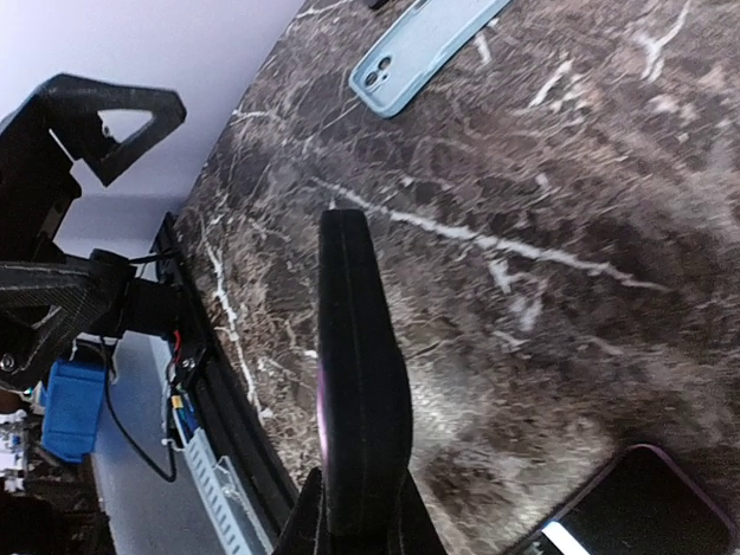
### At what distance from the camera does the surface at (44, 363) appear? (in cm)
11.3 cm

### How long would a straight line from the surface at (487, 18) to the surface at (44, 363) be? (in cm)
33.2 cm

### Compared with the surface at (319, 194), is the surface at (64, 226) closer to the camera? Return a boolean.
False

### Can you tell me which is farther away, the surface at (488, 357) or the surface at (662, 352)?
The surface at (488, 357)

